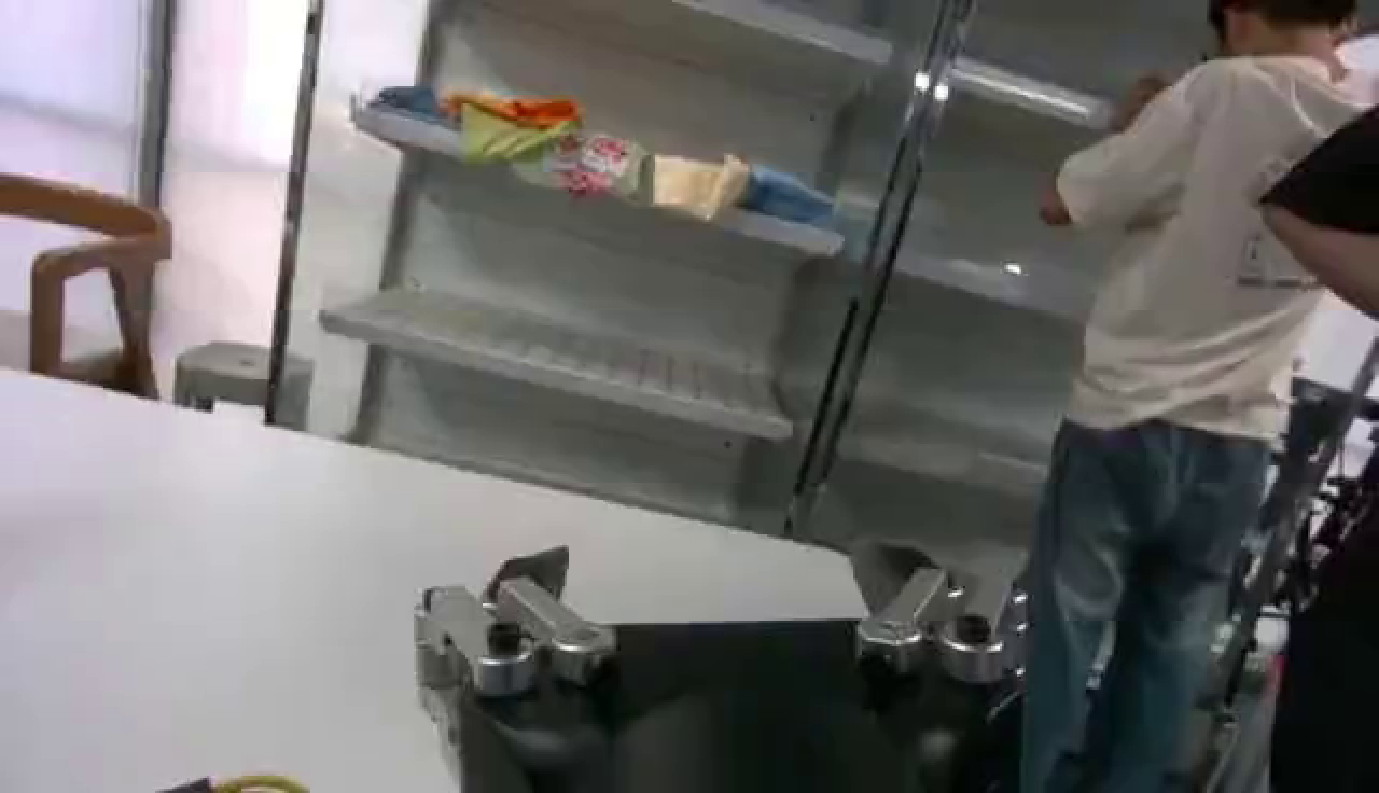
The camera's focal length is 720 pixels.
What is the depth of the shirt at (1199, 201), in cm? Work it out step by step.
Actual span ~ 49.7 cm
Opposite edges: (1137, 422), (1240, 59)
Span in the image = sqrt((1240 - 1137)**2 + (422 - 59)**2) = 377 px
Distance from the camera = focal length * actual span / span in the image = 720 * 49.7 / 377 = 94.9 cm
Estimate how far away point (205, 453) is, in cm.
56.1
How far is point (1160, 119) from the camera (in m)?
0.994
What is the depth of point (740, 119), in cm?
158.2
